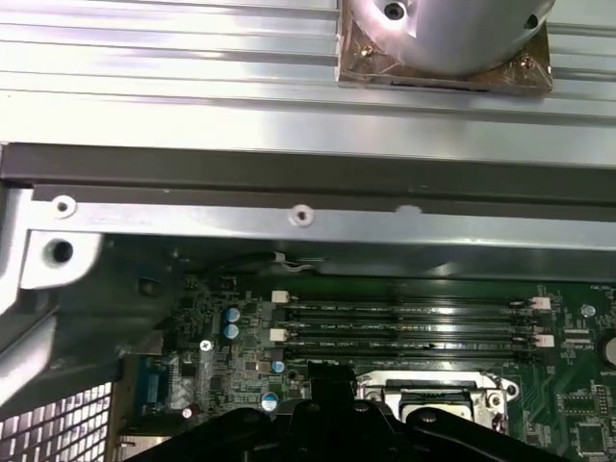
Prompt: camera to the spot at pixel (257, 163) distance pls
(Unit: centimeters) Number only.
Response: 8.4

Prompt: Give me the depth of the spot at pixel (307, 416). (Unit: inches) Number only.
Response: 4.3

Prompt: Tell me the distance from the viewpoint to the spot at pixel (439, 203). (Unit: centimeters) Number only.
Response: 8.3

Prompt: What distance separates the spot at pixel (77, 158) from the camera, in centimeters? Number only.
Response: 8.2

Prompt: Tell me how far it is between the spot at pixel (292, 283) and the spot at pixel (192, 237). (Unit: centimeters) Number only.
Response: 14.9

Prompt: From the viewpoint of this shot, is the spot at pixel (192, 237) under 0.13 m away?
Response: yes

